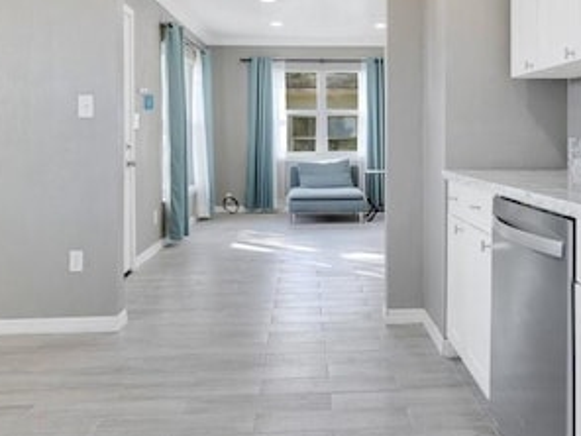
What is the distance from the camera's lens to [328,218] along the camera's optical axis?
8.83 metres

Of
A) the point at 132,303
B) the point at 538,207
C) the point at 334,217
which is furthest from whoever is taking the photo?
the point at 334,217

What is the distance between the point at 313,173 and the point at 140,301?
4.78 meters

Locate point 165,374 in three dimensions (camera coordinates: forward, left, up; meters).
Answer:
(3.26, 0.55, -0.70)

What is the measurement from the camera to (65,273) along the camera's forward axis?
13.1 feet

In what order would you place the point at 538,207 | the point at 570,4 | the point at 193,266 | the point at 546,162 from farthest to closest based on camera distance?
the point at 193,266
the point at 546,162
the point at 570,4
the point at 538,207

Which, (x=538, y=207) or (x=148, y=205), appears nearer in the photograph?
(x=538, y=207)

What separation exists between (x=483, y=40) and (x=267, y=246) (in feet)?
12.9

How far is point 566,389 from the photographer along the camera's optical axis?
1.69 metres

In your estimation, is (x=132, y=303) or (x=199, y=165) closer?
(x=132, y=303)

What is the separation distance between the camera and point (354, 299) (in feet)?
14.7

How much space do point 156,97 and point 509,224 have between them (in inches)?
205

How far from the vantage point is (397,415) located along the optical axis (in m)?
2.67

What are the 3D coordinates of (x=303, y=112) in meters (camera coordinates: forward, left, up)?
(10.10, -0.21, 1.58)

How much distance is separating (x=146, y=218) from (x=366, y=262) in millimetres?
2062

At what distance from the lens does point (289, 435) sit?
2550 millimetres

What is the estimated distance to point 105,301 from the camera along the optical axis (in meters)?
3.99

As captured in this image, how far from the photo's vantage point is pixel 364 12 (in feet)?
24.6

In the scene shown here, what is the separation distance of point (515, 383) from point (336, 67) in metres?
8.31

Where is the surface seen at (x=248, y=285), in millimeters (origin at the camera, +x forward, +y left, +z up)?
(5022, 284, -479)

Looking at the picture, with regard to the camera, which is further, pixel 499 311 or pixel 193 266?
pixel 193 266

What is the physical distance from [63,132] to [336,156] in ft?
21.4

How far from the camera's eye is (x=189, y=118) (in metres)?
8.22
